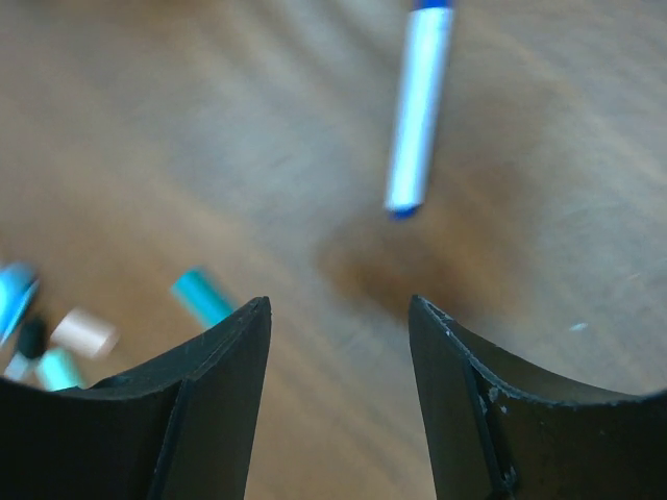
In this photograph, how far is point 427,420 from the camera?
11.7 cm

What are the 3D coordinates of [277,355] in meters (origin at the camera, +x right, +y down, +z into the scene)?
(-0.030, 0.047, 0.195)

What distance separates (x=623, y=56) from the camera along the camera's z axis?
0.410 feet

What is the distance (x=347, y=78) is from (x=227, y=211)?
0.251 feet

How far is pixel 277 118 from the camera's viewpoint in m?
0.164

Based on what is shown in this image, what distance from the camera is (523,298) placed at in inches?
6.05

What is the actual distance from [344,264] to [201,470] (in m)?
0.105

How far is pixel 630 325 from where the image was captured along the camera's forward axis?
14.5 centimetres

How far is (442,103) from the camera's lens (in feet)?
0.472

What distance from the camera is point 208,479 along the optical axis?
0.083m

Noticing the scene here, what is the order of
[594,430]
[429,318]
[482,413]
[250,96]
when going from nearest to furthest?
[594,430]
[482,413]
[429,318]
[250,96]

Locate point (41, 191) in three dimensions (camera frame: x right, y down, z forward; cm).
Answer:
(-15.8, -3.4, 21.2)

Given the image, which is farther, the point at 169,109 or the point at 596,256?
the point at 169,109

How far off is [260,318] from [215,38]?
4.51 inches

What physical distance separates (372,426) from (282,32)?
6.75 inches

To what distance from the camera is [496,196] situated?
147 mm

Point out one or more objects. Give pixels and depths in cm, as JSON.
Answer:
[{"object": "capped pen", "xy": [419, 116], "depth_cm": 14.1}]

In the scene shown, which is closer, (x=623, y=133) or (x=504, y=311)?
(x=623, y=133)
